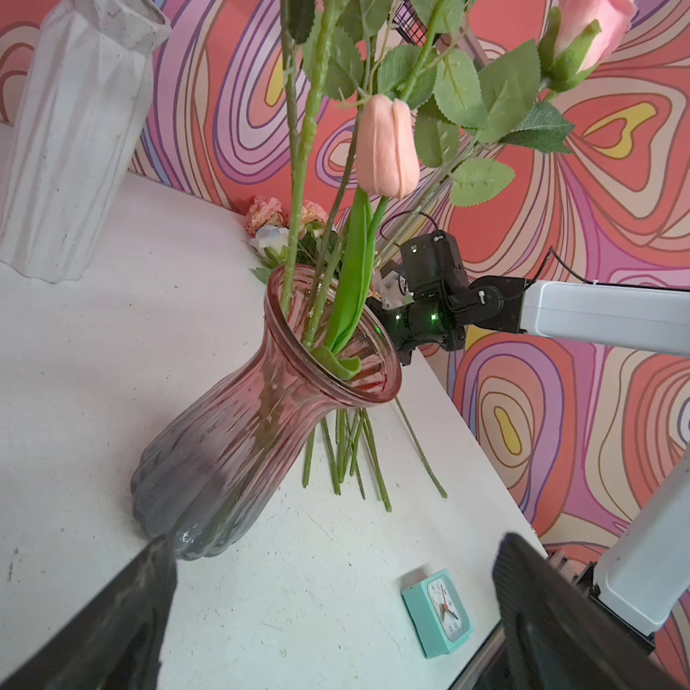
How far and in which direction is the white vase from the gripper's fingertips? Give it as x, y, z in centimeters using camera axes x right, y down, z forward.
[-17.7, -22.2, 18.3]

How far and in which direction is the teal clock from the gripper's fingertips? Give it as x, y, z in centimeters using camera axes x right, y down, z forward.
[10.3, 20.8, 31.3]

